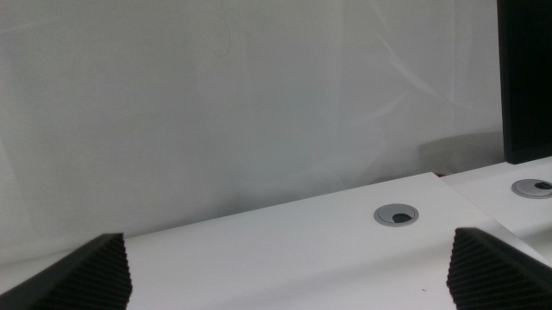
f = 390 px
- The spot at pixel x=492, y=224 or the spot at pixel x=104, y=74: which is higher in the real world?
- The spot at pixel x=104, y=74 is higher.
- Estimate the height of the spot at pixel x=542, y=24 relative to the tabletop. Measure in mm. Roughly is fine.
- Its height is 224 mm.
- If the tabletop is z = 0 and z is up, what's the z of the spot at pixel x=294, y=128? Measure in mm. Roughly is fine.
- It's 109 mm up.
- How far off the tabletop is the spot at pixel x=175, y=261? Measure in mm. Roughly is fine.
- It's 0 mm up.
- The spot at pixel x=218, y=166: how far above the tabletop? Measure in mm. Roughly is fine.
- Its height is 75 mm.
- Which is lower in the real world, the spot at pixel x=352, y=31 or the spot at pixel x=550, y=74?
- The spot at pixel x=550, y=74 is lower.
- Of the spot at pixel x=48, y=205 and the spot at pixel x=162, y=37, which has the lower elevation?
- The spot at pixel x=48, y=205 is lower.
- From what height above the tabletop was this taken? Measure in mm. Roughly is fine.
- It's 276 mm up.
